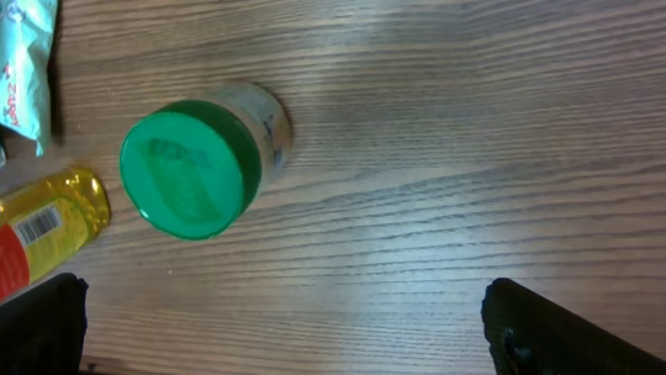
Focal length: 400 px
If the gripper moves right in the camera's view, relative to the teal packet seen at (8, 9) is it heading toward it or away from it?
away from it
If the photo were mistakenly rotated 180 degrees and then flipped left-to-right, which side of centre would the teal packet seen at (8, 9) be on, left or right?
left
